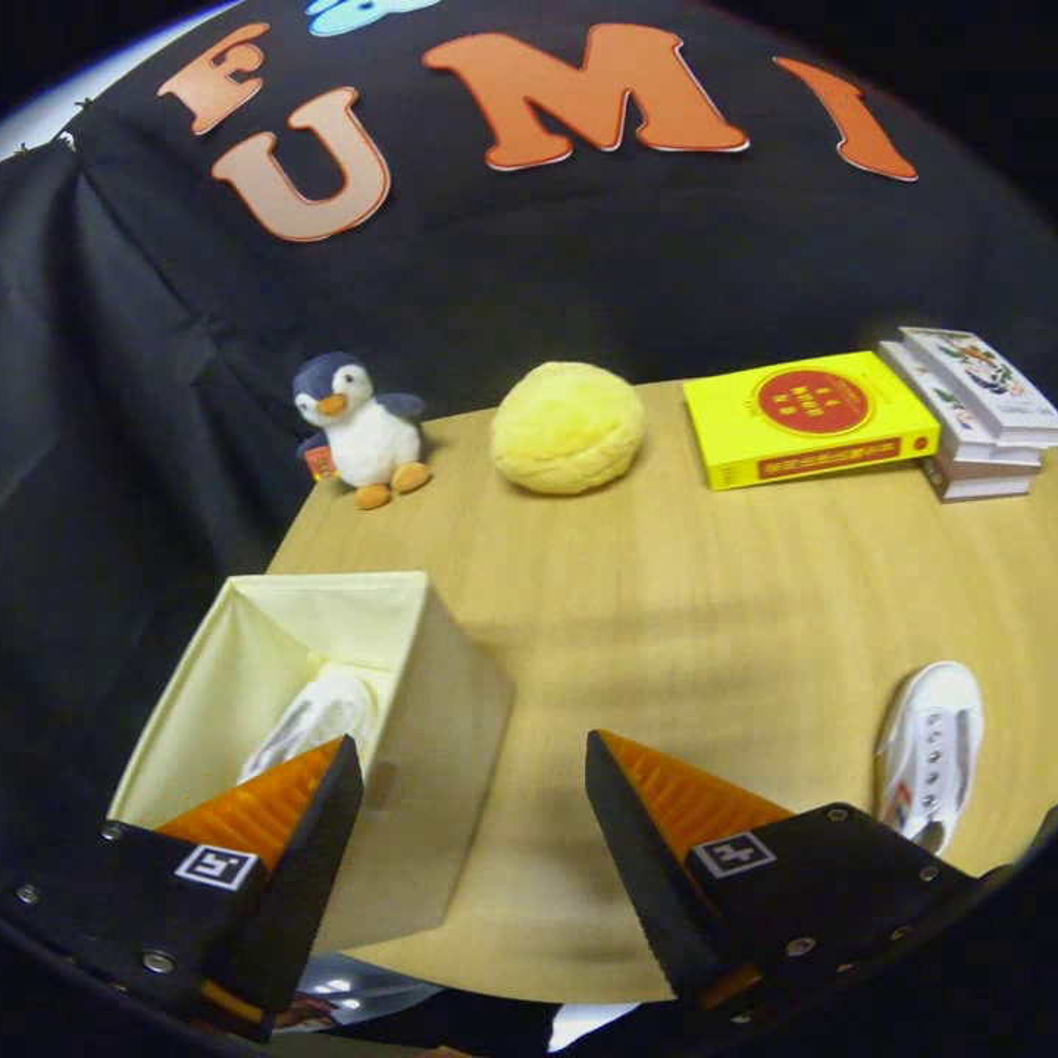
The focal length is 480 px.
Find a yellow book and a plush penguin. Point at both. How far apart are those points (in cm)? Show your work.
Yellow book: at (808, 416), depth ≈ 37.2 cm
Plush penguin: at (365, 426), depth ≈ 55.3 cm
Difference across the image ≈ 46.0 cm
Depth difference = 55.3 - 37.2 = 18.1 cm
Distance = sqrt(difference across the image^2 + depth difference^2) = sqrt(46.0^2 + 18.1^2) = 49.4 cm
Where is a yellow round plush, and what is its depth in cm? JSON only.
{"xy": [566, 426], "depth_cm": 42.7}
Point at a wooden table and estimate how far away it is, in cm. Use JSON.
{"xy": [728, 617], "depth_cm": 33.9}
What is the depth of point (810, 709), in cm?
26.1
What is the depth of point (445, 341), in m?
0.691
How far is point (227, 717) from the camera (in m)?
0.314
